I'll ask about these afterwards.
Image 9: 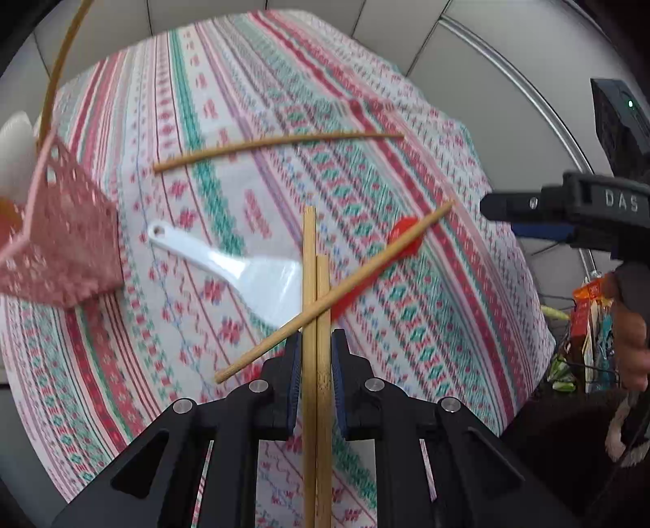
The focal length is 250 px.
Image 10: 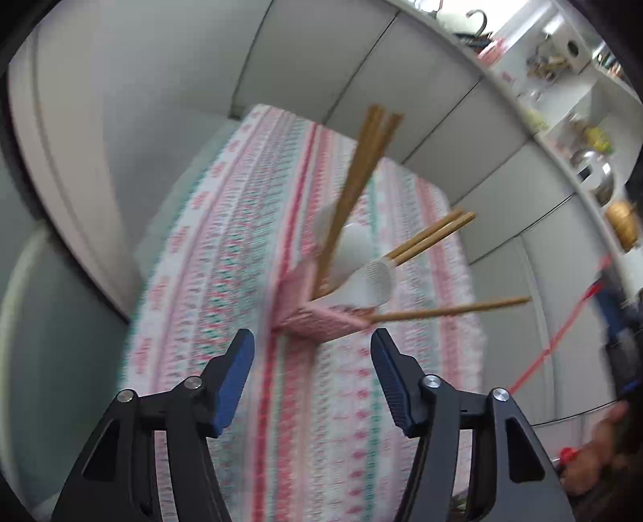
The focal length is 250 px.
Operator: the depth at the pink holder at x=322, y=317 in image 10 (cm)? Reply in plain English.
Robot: I'd say 21.3 centimetres.
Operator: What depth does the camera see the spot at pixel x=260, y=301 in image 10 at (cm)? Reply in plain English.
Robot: Maybe 28.6 centimetres.
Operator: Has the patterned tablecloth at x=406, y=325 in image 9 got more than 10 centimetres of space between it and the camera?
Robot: yes
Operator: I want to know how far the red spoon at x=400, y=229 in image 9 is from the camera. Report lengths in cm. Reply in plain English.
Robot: About 19.1 centimetres from the camera.
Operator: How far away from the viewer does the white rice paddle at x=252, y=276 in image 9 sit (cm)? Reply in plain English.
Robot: 15.9 centimetres, roughly.
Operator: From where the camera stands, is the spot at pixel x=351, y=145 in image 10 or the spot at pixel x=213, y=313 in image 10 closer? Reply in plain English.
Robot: I'd say the spot at pixel x=213, y=313 in image 10.
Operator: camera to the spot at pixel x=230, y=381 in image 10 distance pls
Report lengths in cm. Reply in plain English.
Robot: 7.9 centimetres.
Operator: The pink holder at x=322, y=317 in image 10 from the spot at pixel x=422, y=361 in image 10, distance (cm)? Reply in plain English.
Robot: That's roughly 24.5 centimetres.
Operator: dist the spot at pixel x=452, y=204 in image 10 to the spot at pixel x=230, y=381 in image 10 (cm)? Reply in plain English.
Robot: Looks like 141.7 centimetres.
